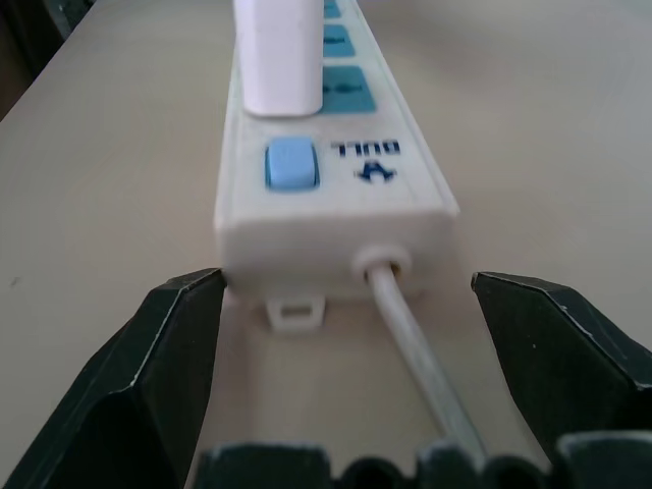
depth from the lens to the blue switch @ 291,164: 0.10 m
